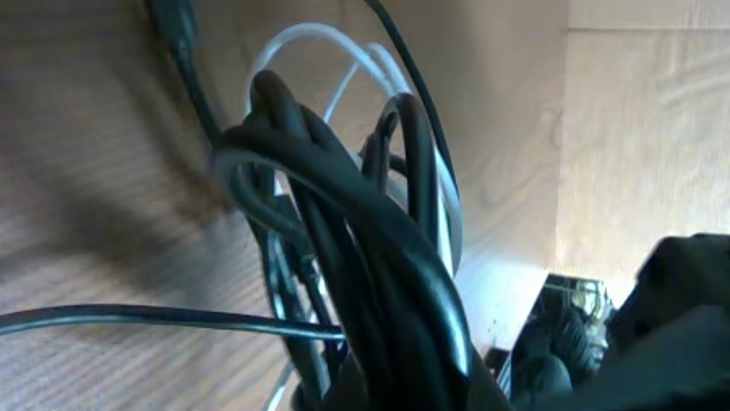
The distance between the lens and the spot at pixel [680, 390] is 10 cm.
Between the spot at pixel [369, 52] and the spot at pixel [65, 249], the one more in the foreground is the spot at pixel [65, 249].
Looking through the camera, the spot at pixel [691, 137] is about 72 cm away.
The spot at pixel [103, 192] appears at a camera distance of 16 cm.
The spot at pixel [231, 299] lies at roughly 21 cm from the camera.
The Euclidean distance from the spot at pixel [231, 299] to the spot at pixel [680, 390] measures 16 cm.
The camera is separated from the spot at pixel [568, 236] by 86 cm.
